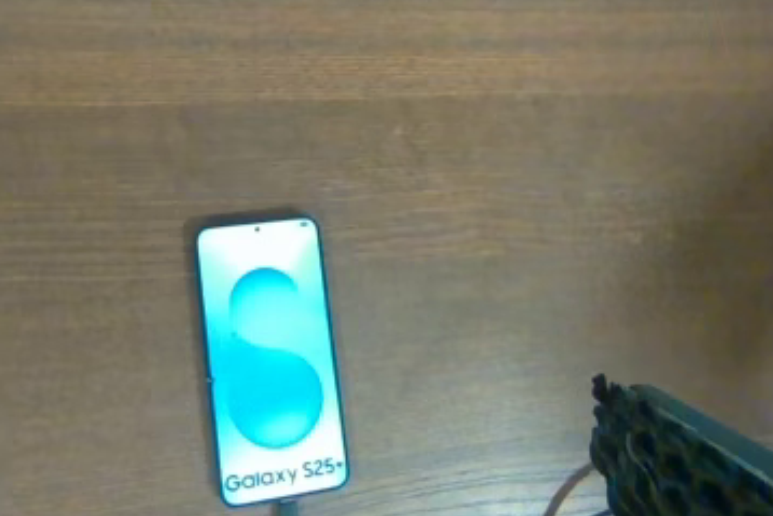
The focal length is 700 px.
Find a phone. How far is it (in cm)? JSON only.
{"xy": [262, 277], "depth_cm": 41.3}
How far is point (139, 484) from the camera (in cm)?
38.8
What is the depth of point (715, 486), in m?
0.073
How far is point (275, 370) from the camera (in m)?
0.406
